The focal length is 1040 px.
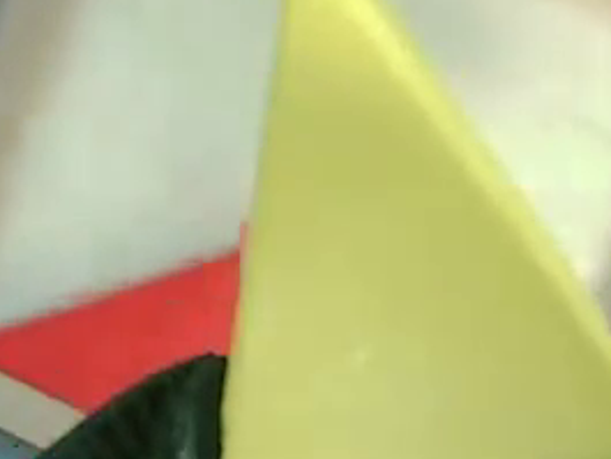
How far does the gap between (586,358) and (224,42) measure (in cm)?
9.2

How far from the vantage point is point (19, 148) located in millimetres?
176

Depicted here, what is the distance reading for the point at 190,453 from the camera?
0.109 m

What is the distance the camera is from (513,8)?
166mm

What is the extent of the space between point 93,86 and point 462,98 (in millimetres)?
62

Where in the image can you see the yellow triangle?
(370, 305)

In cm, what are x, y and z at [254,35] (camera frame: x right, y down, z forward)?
(-0.8, -3.2, 17.1)

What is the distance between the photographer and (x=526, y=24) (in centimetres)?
16.7

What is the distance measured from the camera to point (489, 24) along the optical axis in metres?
0.167

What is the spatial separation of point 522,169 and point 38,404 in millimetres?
92

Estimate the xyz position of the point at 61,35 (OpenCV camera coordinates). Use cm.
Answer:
(-4.0, -3.2, 17.3)

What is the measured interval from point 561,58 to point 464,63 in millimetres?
16

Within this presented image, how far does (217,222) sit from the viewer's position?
178 millimetres

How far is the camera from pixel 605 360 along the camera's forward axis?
10.3 cm

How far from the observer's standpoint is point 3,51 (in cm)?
17.1
